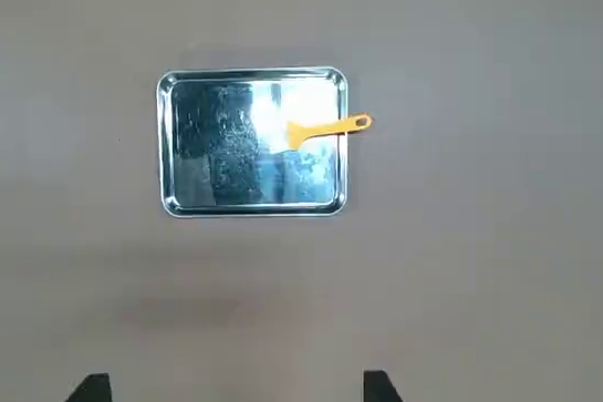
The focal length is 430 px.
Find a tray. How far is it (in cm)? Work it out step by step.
Location: (227, 162)
Endpoints: (160, 143), (346, 141)
Size in pixels = √((346 − 160)² + (143 − 141)²) = 186 px
Physical size ≈ 26.6 cm
Depth = focal length × physical size ÷ size in pixels = 430 × 26.6 ÷ 186 = 61.5 cm
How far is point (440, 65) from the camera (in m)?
0.595
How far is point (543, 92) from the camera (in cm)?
59.3
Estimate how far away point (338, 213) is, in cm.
62.9
